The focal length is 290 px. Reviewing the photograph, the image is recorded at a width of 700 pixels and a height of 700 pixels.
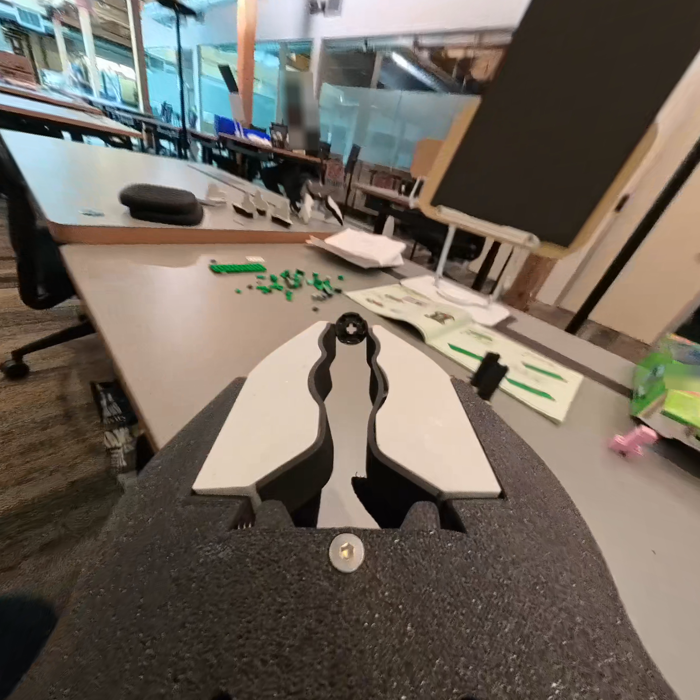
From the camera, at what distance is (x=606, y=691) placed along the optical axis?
0.037 m

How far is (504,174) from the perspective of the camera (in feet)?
1.820

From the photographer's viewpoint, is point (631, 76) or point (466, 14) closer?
point (631, 76)

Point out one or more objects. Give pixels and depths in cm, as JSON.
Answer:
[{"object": "green plate", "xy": [237, 268], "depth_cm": 53.0}]

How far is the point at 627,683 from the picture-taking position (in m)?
0.039

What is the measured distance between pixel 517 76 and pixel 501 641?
31.44 inches

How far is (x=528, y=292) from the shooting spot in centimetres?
238.9

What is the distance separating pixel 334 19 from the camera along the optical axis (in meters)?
4.457

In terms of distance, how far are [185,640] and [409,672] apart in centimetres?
3.0

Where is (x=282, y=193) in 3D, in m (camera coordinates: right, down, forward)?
(-0.887, -2.070, 3.873)

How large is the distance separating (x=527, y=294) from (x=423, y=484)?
2786 millimetres

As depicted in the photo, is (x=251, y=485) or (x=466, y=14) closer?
(x=251, y=485)

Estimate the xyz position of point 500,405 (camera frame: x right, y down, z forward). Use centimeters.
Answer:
(18.7, 7.0, 36.5)

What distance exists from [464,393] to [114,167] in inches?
51.65

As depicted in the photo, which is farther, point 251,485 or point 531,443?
point 531,443

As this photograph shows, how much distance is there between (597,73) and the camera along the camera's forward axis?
0.476 m

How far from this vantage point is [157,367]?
292 millimetres

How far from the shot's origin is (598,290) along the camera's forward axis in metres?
1.366
